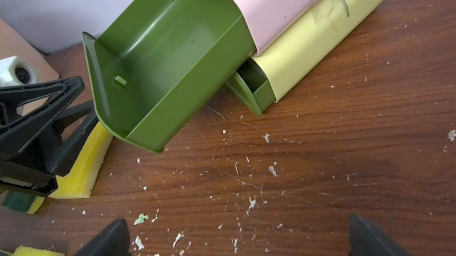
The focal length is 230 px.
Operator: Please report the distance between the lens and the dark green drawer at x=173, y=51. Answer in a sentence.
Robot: The dark green drawer at x=173, y=51 is at a depth of 29.5 cm.
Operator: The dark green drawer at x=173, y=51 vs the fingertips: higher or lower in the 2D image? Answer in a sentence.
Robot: In the 2D image, the dark green drawer at x=173, y=51 appears higher than the fingertips.
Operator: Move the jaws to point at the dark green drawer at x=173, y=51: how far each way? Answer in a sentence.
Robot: In the plane perpendicular to the gripper's axis, the tool must move to align with the dark green drawer at x=173, y=51 by 7.4 cm to the left and 0.7 cm up.
